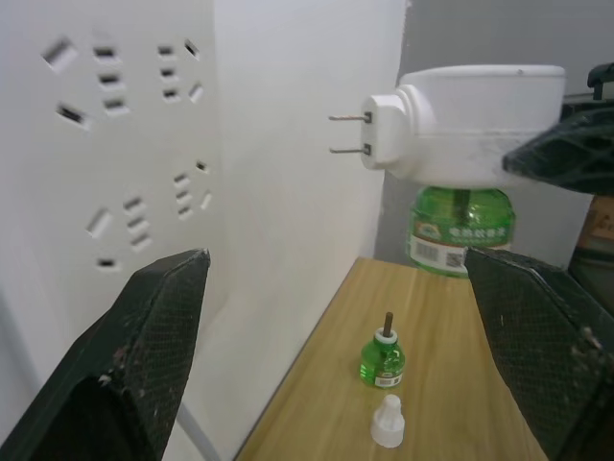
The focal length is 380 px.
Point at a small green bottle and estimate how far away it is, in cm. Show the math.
Location: (382, 358)
Edges: (365, 346), (404, 353)
Span in the image = √((404 - 365)² + (353 - 346)²) = 40 px
True span ≈ 3.7 cm
Distance = focal length × true span / span in the image = 380 × 3.7 / 40 = 35.1 cm
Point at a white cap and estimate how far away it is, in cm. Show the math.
Location: (387, 424)
Edges: (372, 421), (404, 421)
Span in the image = 404 - 372 = 32 px
True span ≈ 2.5 cm
Distance = focal length × true span / span in the image = 380 × 2.5 / 32 = 29.7 cm
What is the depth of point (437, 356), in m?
0.408
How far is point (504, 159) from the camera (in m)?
0.129
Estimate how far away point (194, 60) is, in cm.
13.2
